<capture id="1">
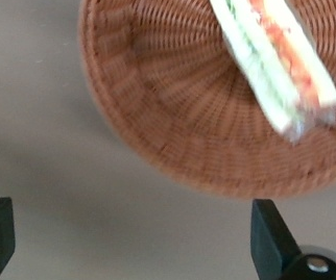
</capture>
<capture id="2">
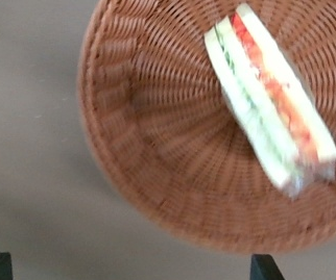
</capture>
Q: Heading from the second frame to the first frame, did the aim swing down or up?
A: Down
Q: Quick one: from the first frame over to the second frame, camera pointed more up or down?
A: Up
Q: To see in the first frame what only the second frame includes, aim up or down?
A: Up
